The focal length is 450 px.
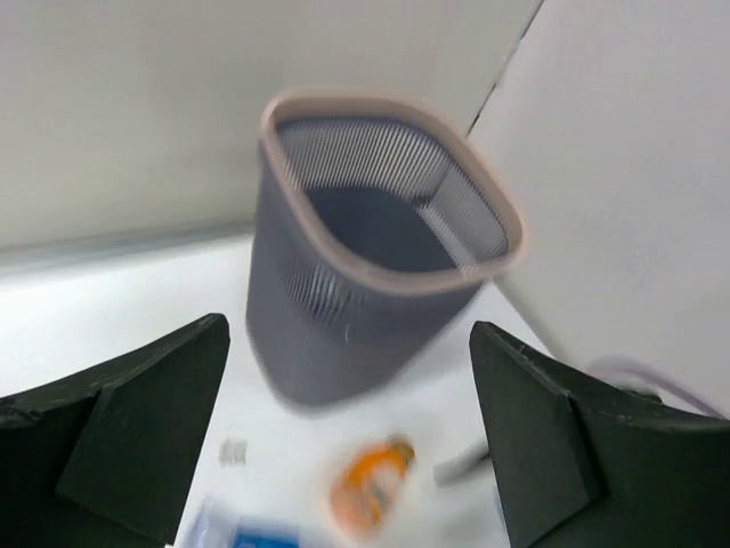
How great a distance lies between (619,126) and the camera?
2.083ft

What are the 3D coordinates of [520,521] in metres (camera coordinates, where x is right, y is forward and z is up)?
(0.035, 0.101, -0.055)

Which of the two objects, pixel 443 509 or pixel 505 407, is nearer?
pixel 505 407

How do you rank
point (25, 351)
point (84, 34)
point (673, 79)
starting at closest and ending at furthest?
point (84, 34)
point (25, 351)
point (673, 79)

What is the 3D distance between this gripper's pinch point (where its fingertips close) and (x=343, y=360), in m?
0.296

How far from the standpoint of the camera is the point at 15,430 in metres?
0.061

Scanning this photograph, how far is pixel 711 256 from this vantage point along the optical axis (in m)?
0.574

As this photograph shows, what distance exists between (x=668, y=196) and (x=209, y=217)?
0.666 metres

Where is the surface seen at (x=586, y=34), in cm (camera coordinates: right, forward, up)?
(32.4, 64.6, 35.5)

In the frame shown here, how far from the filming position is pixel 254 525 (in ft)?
1.543

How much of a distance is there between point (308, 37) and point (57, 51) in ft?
0.880

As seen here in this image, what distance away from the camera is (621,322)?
2.273 feet

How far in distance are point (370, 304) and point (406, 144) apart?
0.268 metres

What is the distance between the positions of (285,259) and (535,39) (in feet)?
1.947

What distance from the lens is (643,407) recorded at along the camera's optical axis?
77 mm

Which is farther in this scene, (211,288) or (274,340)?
(211,288)

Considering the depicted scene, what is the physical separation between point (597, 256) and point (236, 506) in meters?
0.619

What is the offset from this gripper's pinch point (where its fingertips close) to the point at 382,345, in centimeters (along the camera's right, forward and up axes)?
(2.3, 27.2, -4.6)

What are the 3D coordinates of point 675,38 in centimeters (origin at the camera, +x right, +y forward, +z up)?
(39.1, 55.8, 30.1)

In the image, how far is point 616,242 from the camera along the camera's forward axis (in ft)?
2.208

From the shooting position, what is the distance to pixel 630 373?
2.282 feet

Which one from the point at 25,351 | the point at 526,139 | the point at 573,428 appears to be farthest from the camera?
the point at 526,139

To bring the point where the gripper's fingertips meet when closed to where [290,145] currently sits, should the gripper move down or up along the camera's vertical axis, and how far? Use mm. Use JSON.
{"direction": "up", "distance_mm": 154}

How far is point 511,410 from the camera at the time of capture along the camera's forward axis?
107mm

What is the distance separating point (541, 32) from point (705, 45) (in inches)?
9.42

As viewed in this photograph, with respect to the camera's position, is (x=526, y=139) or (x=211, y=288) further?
(x=526, y=139)

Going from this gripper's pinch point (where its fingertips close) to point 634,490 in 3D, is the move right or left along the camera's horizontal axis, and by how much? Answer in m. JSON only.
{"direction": "right", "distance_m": 0.042}
